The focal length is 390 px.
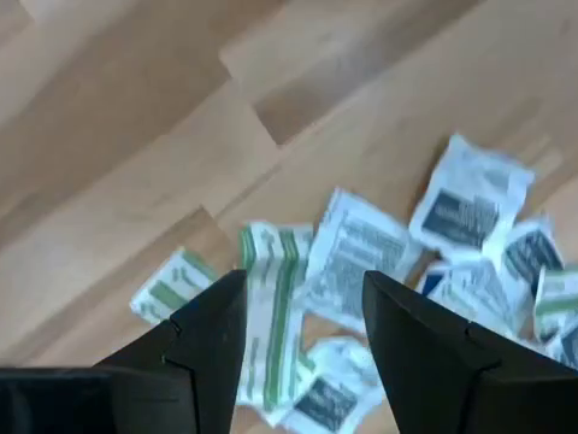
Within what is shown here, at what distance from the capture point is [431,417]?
6.9 centimetres

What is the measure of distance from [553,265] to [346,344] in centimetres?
11.3

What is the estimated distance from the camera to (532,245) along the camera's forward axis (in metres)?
0.20

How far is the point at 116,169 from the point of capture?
0.488ft

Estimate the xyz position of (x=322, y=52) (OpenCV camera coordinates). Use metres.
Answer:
(0.013, -0.066, 0.158)

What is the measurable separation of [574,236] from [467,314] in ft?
0.23

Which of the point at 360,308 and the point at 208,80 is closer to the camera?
the point at 208,80

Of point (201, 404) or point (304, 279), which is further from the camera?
point (304, 279)

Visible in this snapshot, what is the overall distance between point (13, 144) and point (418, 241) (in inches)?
6.76

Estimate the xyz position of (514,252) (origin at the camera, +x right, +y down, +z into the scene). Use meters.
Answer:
(0.110, 0.017, 0.195)

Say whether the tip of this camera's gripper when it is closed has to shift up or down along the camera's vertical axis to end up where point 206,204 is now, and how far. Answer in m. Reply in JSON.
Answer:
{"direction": "up", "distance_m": 0.025}

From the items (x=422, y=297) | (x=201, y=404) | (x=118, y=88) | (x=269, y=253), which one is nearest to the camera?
(x=201, y=404)

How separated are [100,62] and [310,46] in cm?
8.0

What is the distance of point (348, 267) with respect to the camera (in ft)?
0.58

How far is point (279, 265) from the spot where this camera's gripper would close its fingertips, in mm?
62

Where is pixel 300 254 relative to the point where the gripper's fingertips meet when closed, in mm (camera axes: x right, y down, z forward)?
(0, -3, 62)

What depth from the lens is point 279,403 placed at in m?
0.18

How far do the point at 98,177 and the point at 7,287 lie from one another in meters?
0.06

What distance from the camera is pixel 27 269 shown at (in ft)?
0.49

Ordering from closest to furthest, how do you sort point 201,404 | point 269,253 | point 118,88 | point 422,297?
point 201,404 → point 422,297 → point 118,88 → point 269,253

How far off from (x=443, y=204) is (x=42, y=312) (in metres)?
0.18

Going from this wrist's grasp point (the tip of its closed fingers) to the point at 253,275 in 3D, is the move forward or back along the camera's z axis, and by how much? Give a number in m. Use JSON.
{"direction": "forward", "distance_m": 0.059}

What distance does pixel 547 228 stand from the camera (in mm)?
196

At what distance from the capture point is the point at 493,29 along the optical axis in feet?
0.57

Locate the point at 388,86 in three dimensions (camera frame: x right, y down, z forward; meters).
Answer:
(0.042, -0.055, 0.167)

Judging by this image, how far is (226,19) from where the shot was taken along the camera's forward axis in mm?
147

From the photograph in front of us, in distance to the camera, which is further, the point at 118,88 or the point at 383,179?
the point at 383,179
